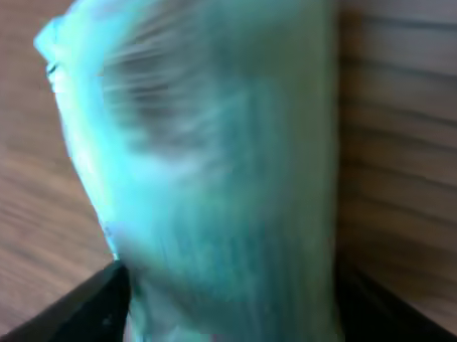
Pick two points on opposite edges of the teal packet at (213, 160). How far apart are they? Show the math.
Actual size ≈ 7.1 cm
Opposite edges: (73, 164), (336, 158)
Size in the image = √((336 - 73)² + (164 - 158)²) = 263 px
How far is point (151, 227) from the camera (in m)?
0.09
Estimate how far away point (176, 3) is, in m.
0.07
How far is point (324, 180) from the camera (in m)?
0.08
